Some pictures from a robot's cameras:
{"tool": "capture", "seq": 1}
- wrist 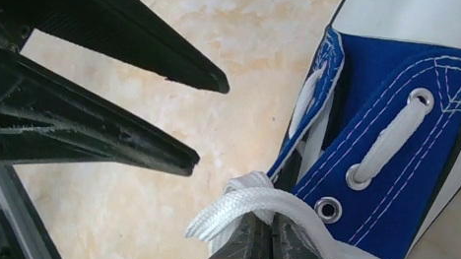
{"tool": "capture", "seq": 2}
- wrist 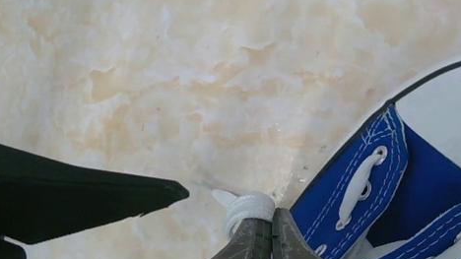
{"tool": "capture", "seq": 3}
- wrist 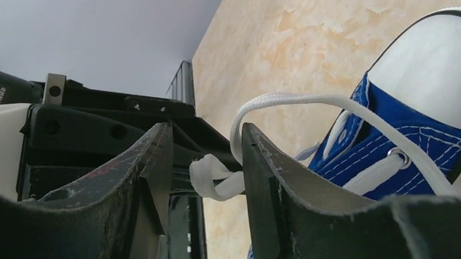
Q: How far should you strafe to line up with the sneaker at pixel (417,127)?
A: My estimate is 3.6 in right.
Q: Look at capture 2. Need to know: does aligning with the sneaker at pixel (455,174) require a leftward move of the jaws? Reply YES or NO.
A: NO
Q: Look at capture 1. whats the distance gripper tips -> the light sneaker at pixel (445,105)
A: Approximately 2.8 in.
